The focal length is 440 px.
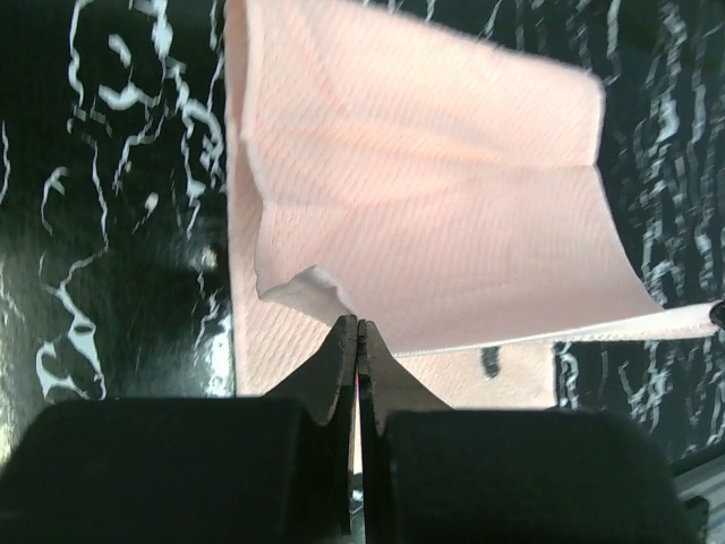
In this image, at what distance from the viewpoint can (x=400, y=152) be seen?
10.19 inches

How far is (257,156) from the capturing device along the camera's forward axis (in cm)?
22.5

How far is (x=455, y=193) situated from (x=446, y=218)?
0.020m

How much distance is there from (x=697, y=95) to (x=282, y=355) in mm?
464

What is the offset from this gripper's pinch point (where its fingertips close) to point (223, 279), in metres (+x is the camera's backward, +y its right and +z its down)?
(-0.078, -0.070, -0.018)

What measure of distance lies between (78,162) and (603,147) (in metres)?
0.370

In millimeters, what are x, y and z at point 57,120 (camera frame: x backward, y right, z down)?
(-188, -132, -67)

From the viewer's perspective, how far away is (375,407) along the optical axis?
0.078 m

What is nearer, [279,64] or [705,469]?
[279,64]

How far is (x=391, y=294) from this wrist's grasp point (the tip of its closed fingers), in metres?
0.088

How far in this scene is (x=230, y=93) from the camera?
22.0 centimetres

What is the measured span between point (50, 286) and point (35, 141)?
0.203ft

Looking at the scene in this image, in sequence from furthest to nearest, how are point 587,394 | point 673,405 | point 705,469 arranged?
point 705,469 → point 673,405 → point 587,394

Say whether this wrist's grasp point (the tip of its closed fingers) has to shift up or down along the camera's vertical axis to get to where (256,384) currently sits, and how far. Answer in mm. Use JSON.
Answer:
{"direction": "down", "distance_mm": 39}

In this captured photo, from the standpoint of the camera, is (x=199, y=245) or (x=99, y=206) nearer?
(x=99, y=206)

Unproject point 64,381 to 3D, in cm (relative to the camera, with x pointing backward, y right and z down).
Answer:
(-19.8, -13.6, 4.8)

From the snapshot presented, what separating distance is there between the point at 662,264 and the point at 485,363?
0.773 feet

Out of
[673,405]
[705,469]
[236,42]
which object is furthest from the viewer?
[705,469]

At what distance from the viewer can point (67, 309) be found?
196mm

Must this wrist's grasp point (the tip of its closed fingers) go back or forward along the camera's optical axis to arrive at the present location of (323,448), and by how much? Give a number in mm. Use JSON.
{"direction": "back", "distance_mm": 103}

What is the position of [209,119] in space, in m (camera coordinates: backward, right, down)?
(-0.217, -0.077, -0.077)

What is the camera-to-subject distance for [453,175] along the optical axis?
27.9 cm

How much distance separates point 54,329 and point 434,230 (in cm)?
19.9

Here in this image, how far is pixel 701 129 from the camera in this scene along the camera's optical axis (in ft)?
1.417

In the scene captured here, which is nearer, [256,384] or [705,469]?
[256,384]

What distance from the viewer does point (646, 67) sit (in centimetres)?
38.1

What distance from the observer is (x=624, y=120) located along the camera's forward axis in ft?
1.224
